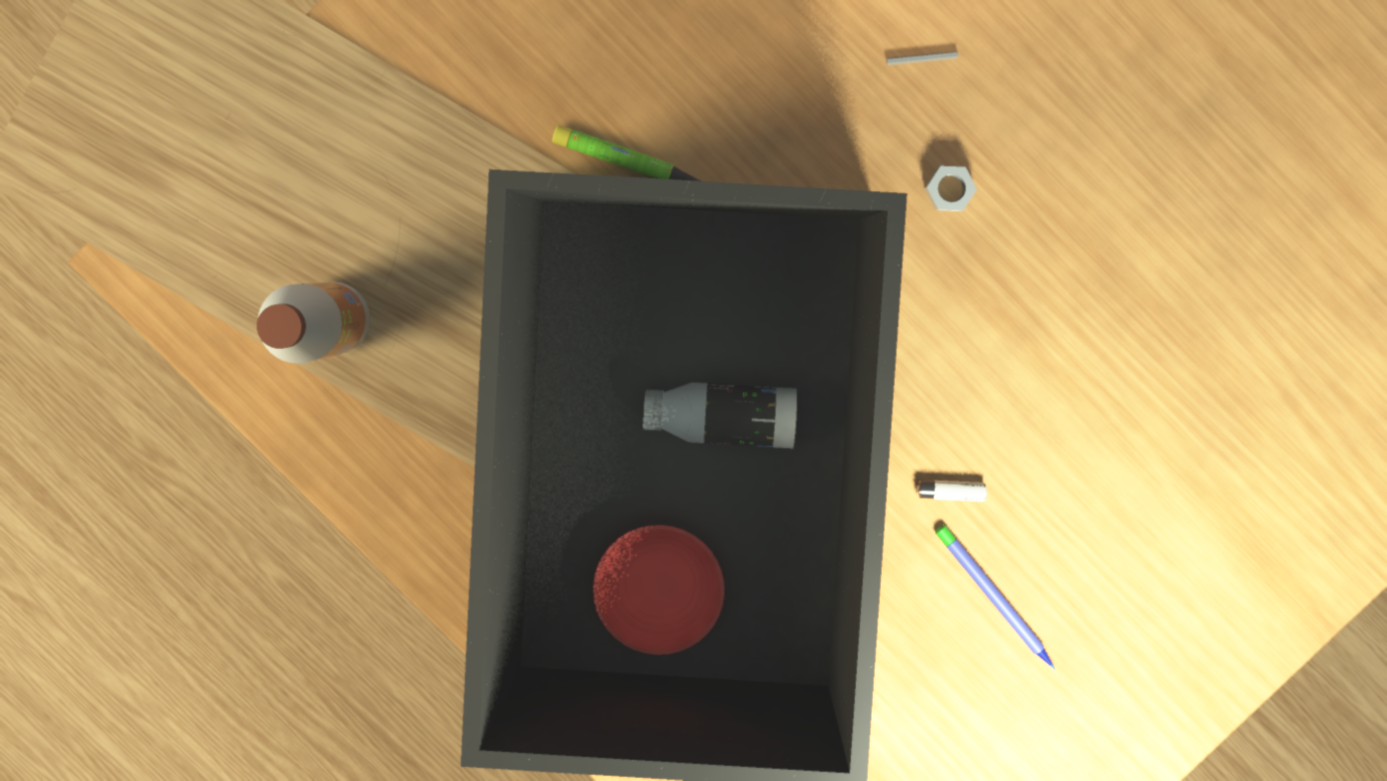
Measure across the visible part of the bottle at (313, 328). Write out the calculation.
True size ≈ 5.3 cm
Edge pixels: (311, 284), (315, 360)
Size in pixels = √((315 − 311)² + (360 − 284)²) = 76 px
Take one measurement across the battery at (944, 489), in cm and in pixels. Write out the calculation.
True size ≈ 5.2 cm
Edge pixels: (917, 488), (986, 492)
Size in pixels = √((986 − 917)² + (492 − 488)²) = 69 px
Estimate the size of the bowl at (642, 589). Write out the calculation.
True size ≈ 9.8 cm
Edge pixels: (593, 589), (723, 589)
Size in pixels = 723 − 593 = 130 px
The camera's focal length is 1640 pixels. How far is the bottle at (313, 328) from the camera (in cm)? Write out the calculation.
Depth = focal length × true size / size in pixels = 1640 × 5.3 / 76 = 114.4 cm
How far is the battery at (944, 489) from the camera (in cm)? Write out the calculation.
Depth = focal length × true size / size in pixels = 1640 × 5.2 / 69 = 123.6 cm
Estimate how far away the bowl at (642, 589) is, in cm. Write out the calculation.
Depth = focal length × true size / size in pixels = 1640 × 9.8 / 130 = 123.6 cm
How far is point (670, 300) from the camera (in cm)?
123.8
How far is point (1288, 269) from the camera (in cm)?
123.3
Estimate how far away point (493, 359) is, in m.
1.03
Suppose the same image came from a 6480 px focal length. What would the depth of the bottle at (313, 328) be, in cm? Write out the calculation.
Depth = focal length × true size / size in pixels = 6480 × 5.3 / 76 = 451.9 cm
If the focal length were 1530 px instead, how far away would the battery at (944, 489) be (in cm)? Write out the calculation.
Depth = focal length × true size / size in pixels = 1530 × 5.2 / 69 = 115.3 cm
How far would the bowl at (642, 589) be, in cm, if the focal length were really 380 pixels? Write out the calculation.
Depth = focal length × true size / size in pixels = 380 × 9.8 / 130 = 28.6 cm
